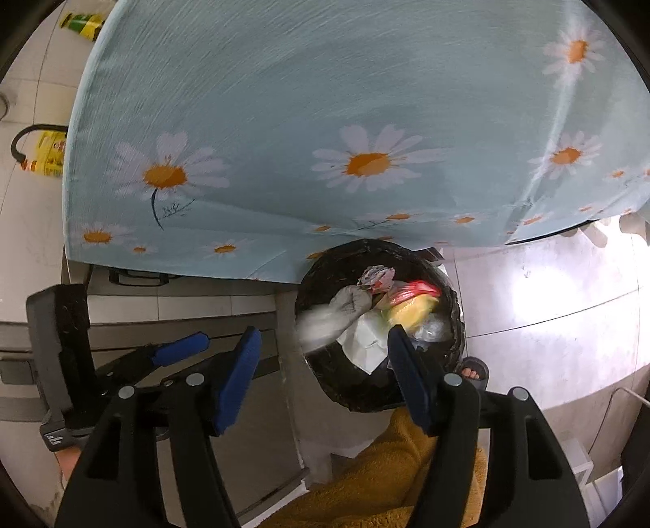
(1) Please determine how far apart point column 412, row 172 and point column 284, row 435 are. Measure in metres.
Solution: approximately 1.240 m
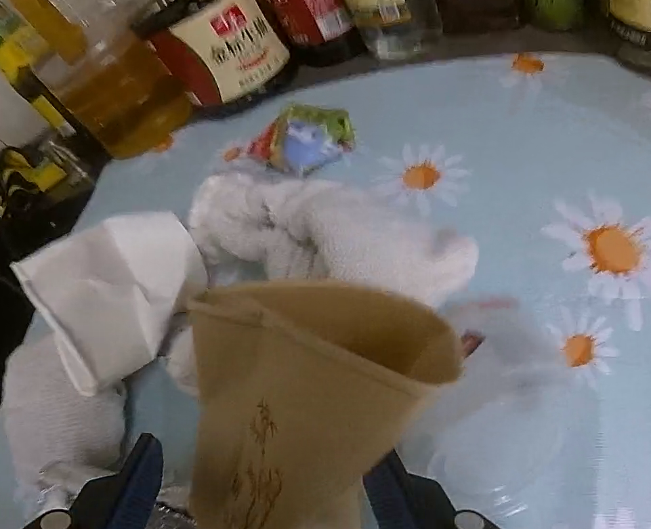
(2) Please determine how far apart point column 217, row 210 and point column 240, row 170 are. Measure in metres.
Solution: approximately 0.111 m
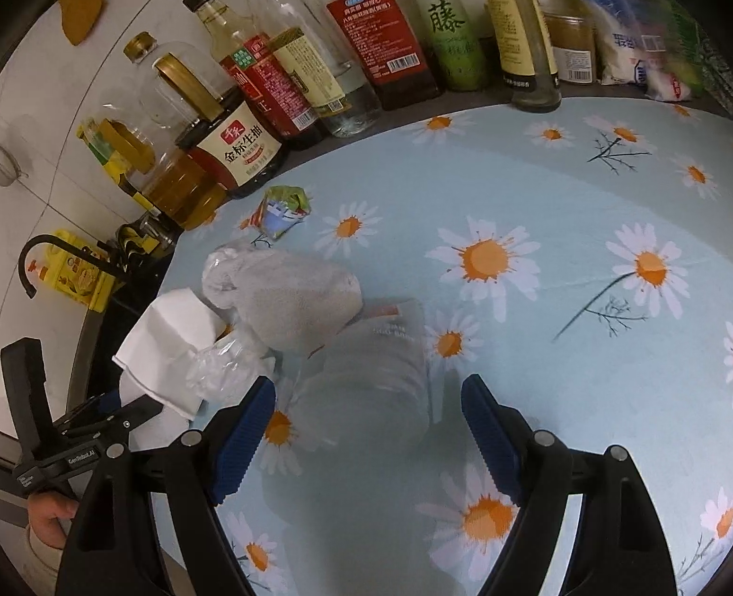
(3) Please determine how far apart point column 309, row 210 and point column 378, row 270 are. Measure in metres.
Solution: approximately 0.100 m
